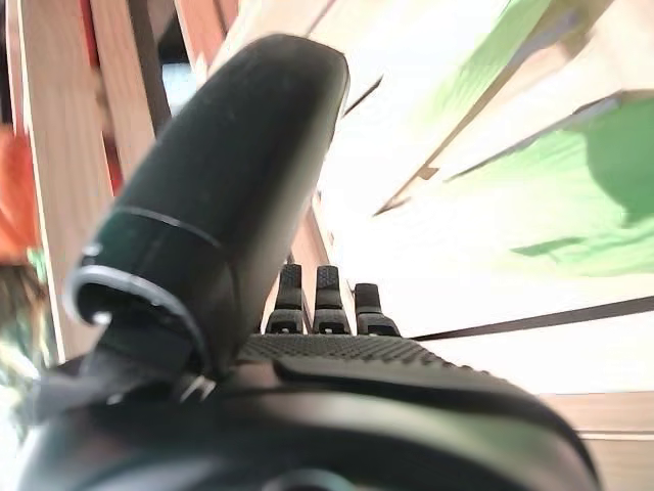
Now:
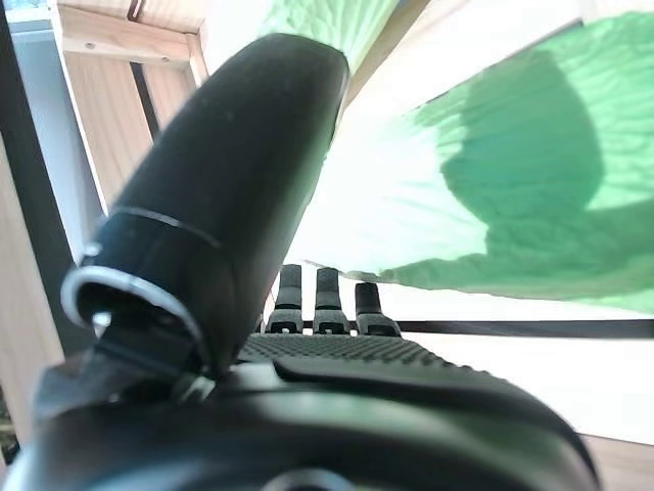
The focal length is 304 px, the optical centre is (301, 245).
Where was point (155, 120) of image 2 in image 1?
hidden
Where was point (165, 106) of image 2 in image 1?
hidden
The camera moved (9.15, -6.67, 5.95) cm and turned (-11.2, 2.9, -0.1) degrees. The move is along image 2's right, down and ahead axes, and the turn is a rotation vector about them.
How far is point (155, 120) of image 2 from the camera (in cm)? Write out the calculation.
In image 1: hidden, so can't triangulate
Depth: about 32.3 cm
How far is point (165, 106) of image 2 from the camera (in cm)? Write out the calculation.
In image 1: hidden, so can't triangulate
Depth: about 32.8 cm
